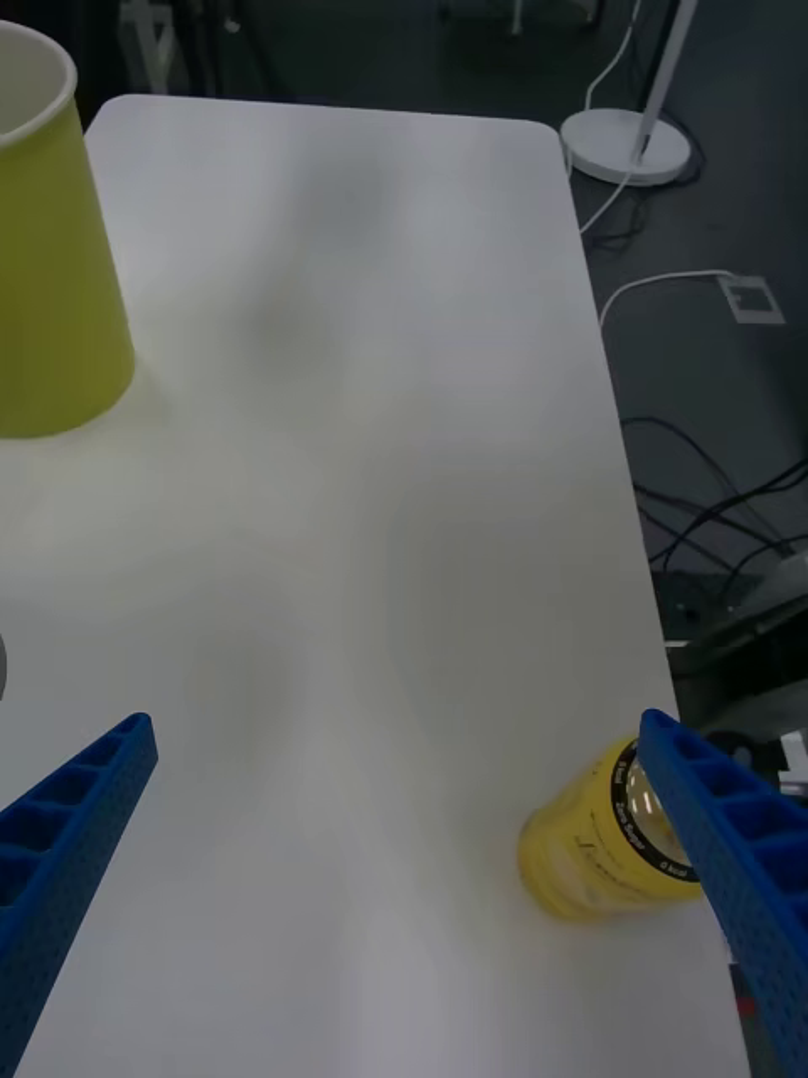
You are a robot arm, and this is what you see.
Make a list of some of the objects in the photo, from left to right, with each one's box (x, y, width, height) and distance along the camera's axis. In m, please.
- yellow-green cup: [0, 22, 135, 416]; 0.499 m
- yellow can: [518, 738, 184, 182]; 0.254 m
- white round stand base: [561, 109, 129, 78]; 2.267 m
- black cable: [621, 416, 162, 126]; 1.606 m
- white floor socket: [719, 276, 67, 49]; 1.901 m

